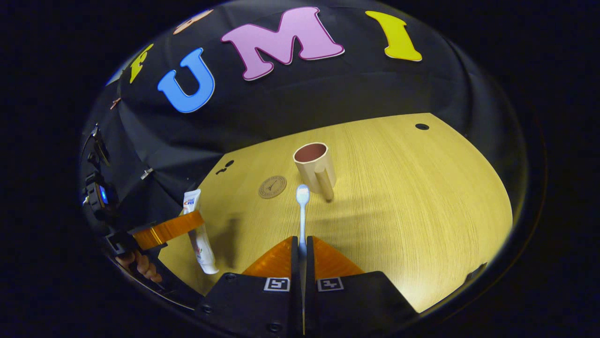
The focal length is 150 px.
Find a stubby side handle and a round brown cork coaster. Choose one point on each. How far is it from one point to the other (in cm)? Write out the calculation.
Stubby side handle: at (324, 185), depth ≈ 25.9 cm
Round brown cork coaster: at (272, 186), depth ≈ 41.7 cm
Gap across the image ≈ 12.2 cm
Depth gap = 41.7 − 25.9 = 15.8 cm
Straight-line distance = √(gap across the image² + depth gap²) = √(12.2² + 15.8²) = 20.0 cm
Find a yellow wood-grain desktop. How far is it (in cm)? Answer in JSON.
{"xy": [421, 197], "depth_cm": 21.2}
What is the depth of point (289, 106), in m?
0.51
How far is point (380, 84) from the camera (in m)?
0.38
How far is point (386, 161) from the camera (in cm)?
32.2
